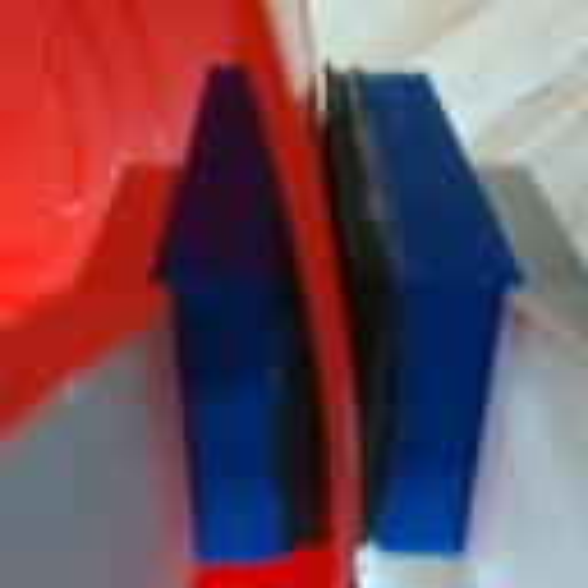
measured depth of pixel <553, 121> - 508 mm
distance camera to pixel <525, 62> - 481 mm
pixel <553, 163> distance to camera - 524 mm
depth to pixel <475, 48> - 466 mm
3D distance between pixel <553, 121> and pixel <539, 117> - 15 mm
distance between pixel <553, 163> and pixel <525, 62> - 83 mm
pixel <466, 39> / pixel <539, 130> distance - 103 mm
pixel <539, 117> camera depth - 503 mm
